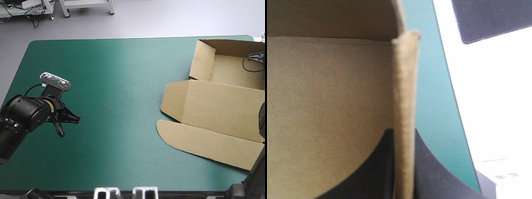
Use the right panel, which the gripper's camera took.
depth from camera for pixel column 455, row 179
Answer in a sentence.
The depth is 7.2 cm.

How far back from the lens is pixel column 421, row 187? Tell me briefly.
Roughly 6.6 cm.

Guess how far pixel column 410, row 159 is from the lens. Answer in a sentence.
That's 8.9 cm.

